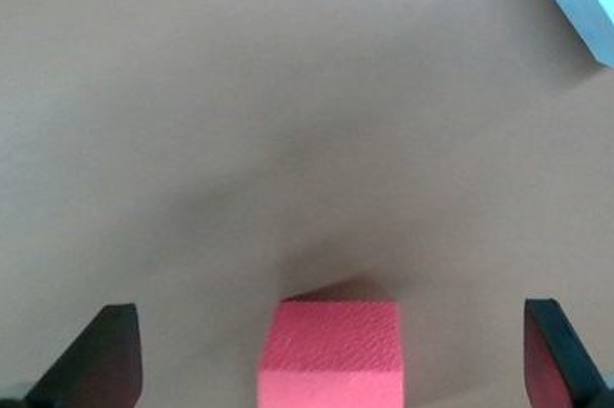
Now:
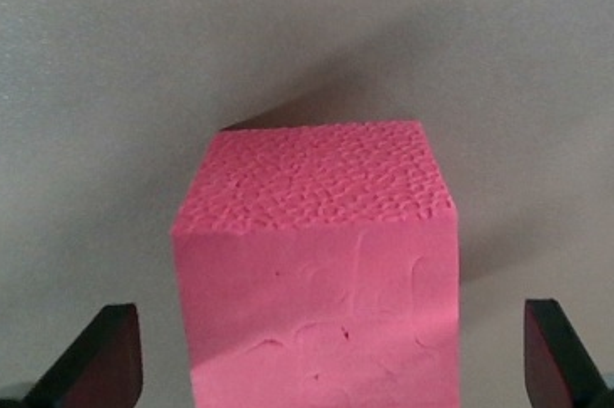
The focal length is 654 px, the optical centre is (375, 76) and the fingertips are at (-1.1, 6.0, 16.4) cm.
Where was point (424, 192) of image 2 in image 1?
[390, 355]
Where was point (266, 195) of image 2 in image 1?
[306, 350]
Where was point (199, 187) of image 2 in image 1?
[271, 342]
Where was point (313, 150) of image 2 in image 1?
[333, 321]
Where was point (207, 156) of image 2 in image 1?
[274, 320]
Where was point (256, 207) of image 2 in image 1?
[301, 358]
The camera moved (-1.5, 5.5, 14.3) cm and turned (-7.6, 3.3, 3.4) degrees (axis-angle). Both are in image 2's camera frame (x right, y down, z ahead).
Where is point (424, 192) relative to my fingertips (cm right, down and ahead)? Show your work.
In image 1: (390, 355)
Lens distortion: small
Without the rotation = (390, 355) rotated by (7.6, -3.3, -3.4) degrees = (366, 257)
Shift in y = 257 - 192 = 65 px
Pixels from centre = 257 - 76 = 181 px
Depth = (focal length * move down - pixels from centre * move ahead) / shift = (654 * 5.5 - 181 * 14.3) / 65 = (3597 - 2588.3) / 65 = 1008.7 / 65 = 15.5 cm
Right of the camera = (x - centre x) * depth / focal length = (424 - 375) * 15.5 / 654 = 1.2 cm
Down from the camera = (y - centre y) * depth / focal length = (192 - 76) * 15.5 / 654 = 2.7 cm
Offset = (right, down, depth) - fingertips = (1.2, 2.7, 15.5) - (-1.1, 6.0, 16.4) = (2.3, -3.3, -0.9) cm
Between the fingers? no
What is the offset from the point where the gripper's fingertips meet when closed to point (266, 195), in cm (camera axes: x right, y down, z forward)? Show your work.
In image 1: (306, 350)
Lens distortion: small
Without the rotation = (306, 350) rotated by (7.6, -3.3, -3.4) degrees = (285, 259)
Shift in y = 259 - 195 = 64 px
Pixels from centre = 259 - 76 = 183 px
Depth = (focal length * move down - pixels from centre * move ahead) / shift = (654 * 5.5 - 183 * 14.3) / 64 = (3597 - 2616.9) / 64 = 980.1 / 64 = 15.3 cm
Right of the camera = (x - centre x) * depth / focal length = (266 - 375) * 15.3 / 654 = -2.6 cm
Down from the camera = (y - centre y) * depth / focal length = (195 - 76) * 15.3 / 654 = 2.8 cm
Offset = (right, down, depth) - fingertips = (-2.6, 2.8, 15.3) - (-1.1, 6.0, 16.4) = (-1.5, -3.2, -1.1) cm
Between the fingers? no
